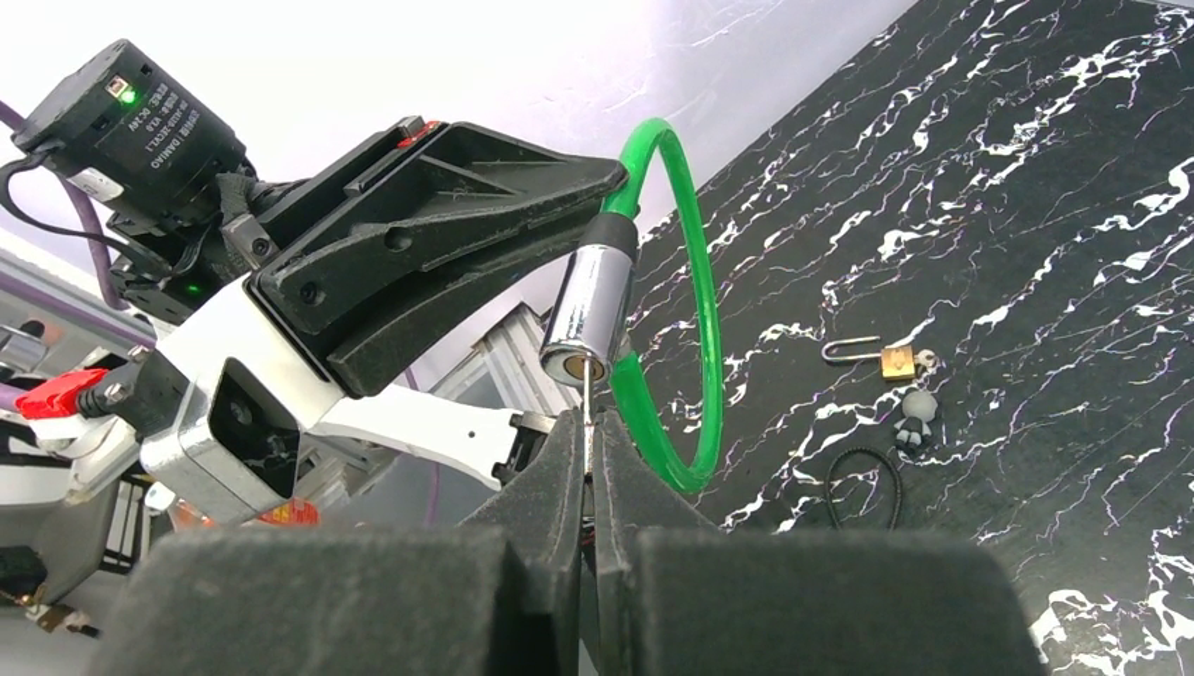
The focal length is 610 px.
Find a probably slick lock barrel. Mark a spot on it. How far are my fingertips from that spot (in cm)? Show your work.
Where the fingertips would meet: pixel (590, 422), depth ~ 14.9 cm
Probably slick lock barrel: pixel (586, 327), depth ~ 16.6 cm
Forward = object depth - fingertip depth = 16.6 - 14.9 = 1.7 cm
Right of the fingertips ~ -0.1 cm
Down from the fingertips ~ -2.4 cm
Total distance = sqrt(forward**2 + right**2 + down**2) = sqrt(1.7**2 + (-0.1)**2 + (-2.4)**2) = 2.9 cm
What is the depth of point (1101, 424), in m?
0.446
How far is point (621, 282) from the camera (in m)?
0.180
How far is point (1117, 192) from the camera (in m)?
0.526
